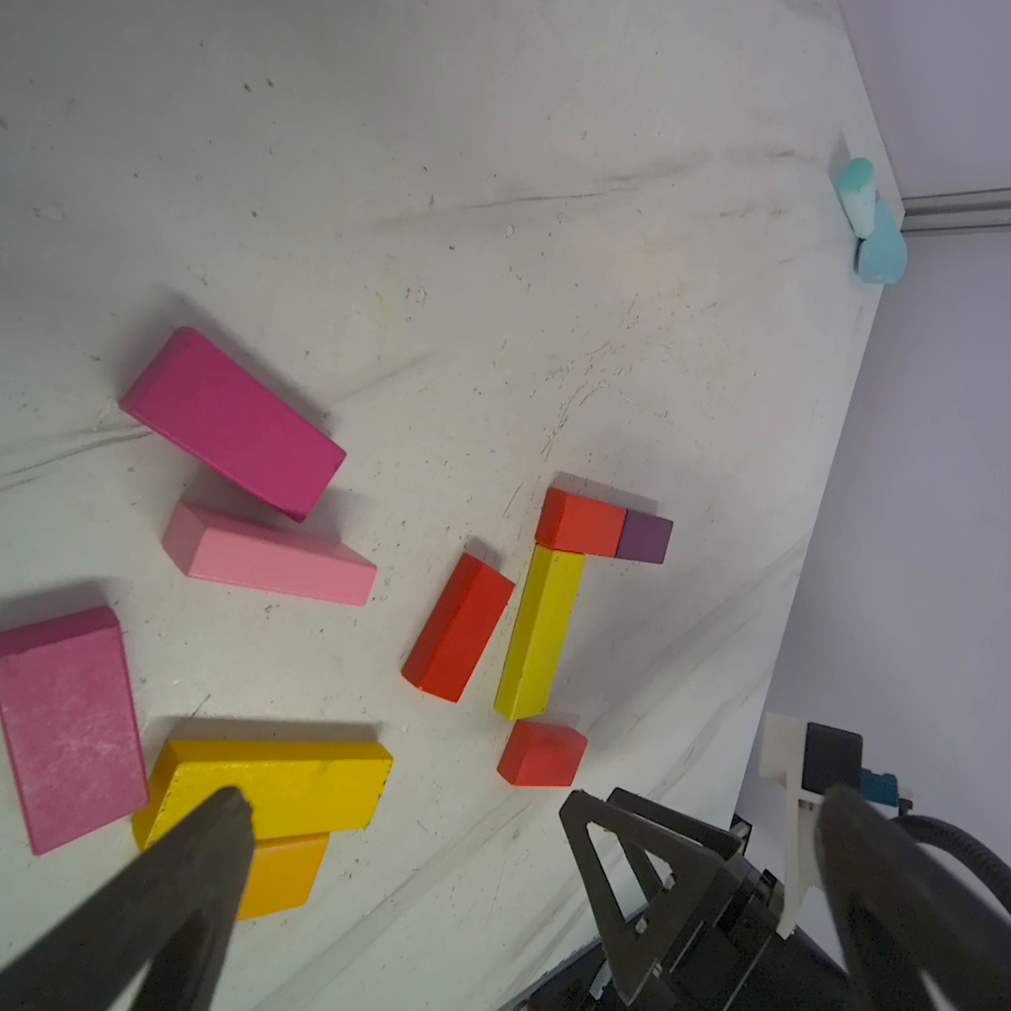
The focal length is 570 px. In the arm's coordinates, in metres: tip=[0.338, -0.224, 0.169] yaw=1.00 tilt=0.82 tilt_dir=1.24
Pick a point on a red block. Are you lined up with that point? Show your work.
Red block: at (455, 637)
Spot straight below the gripper: (256, 590)
Gap right in the picture ≈ 0.085 m
Gap up in the picture ≈ -0.057 m
Picture right, in the arm's axes = (cos(yaw), sin(yaw)) = (cos(1.00), sin(1.00)) = (0.540, 0.841)
Picture up, in the arm's axes = (-sin(yaw), cos(yaw)) = (-0.841, 0.540)
Move = gap right × picture right + gap up × picture up = 0.085 × (0.540, 0.841) + (-0.057) × (-0.841, 0.540) = (0.094, 0.041) m
Goal = tip + move = (0.338, -0.224) + (0.094, 0.041) = (0.432, -0.183) m
Distance to move = √(0.094² + 0.041²) = 0.103 m
Lined up (within 0.02 m)? 0.103 ≥ 0.02, so no
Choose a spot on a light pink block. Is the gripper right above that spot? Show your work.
Light pink block: at (236, 553)
Spot straight below the gripper: (256, 590)
Gap right in the picture ≈ -0.004 m
Gap up in the picture ≈ 0.013 m
Picture right, in the arm's axes = (cos(yaw), sin(yaw)) = (cos(1.00), sin(1.00)) = (0.540, 0.841)
Picture up, in the arm's axes = (-sin(yaw), cos(yaw)) = (-0.841, 0.540)
Move = gap right × picture right + gap up × picture up = -0.004 × (0.540, 0.841) + 0.013 × (-0.841, 0.540) = (-0.013, 0.004) m
Goal = tip + move = (0.338, -0.224) + (-0.013, 0.004) = (0.325, -0.220) m
Distance to move = √((-0.013)² + 0.004²) = 0.014 m
Lined up (within 0.02 m)? 0.014 < 0.02, so yes
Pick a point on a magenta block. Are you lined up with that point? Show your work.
Magenta block: at (56, 665)
Spot straight below the gripper: (256, 590)
Gap right in the picture ≈ -0.049 m
Gap up in the picture ≈ -0.009 m
Picture right, in the arm's axes = (cos(yaw), sin(yaw)) = (cos(1.00), sin(1.00)) = (0.540, 0.841)
Picture up, in the arm's axes = (-sin(yaw), cos(yaw)) = (-0.841, 0.540)
Move = gap right × picture right + gap up × picture up = -0.049 × (0.540, 0.841) + (-0.009) × (-0.841, 0.540) = (-0.019, -0.046) m
Goal = tip + move = (0.338, -0.224) + (-0.019, -0.046) = (0.319, -0.270) m
Distance to move = √((-0.019)² + (-0.046)²) = 0.050 m
Lined up (within 0.02 m)? 0.050 ≥ 0.02, so no
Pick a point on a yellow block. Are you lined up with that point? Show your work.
Yellow block: at (556, 566)
Spot straight below the gripper: (256, 590)
Gap right in the picture ≈ 0.154 m
Gap up in the picture ≈ -0.045 m, after correcting for the viewing angle (in raw pixels, the point is above the landing spot)
Picture right, in the arm's axes = (cos(yaw), sin(yaw)) = (cos(1.00), sin(1.00)) = (0.540, 0.841)
Picture up, in the arm's axes = (-sin(yaw), cos(yaw)) = (-0.841, 0.540)
Move = gap right × picture right + gap up × picture up = 0.154 × (0.540, 0.841) + (-0.045) × (-0.841, 0.540) = (0.121, 0.105) m
Goal = tip + move = (0.338, -0.224) + (0.121, 0.105) = (0.459, -0.119) m
Distance to move = √(0.121² + 0.105²) = 0.160 m
Lined up (within 0.02 m)? 0.160 ≥ 0.02, so no
